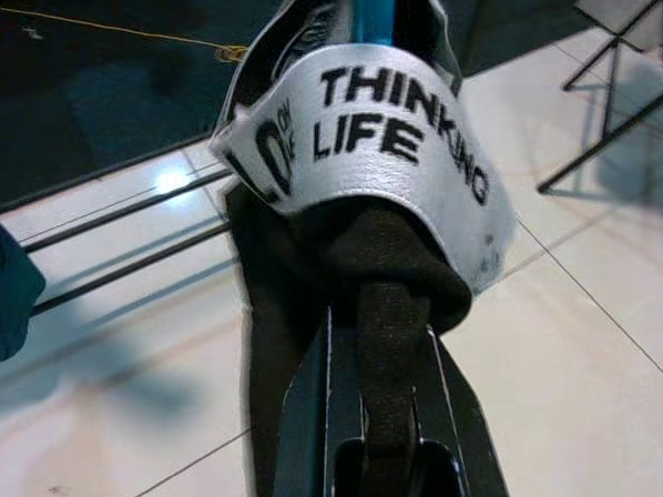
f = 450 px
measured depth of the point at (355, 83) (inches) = 4
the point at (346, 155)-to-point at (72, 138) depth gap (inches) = 38
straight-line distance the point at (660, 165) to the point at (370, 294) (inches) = 52
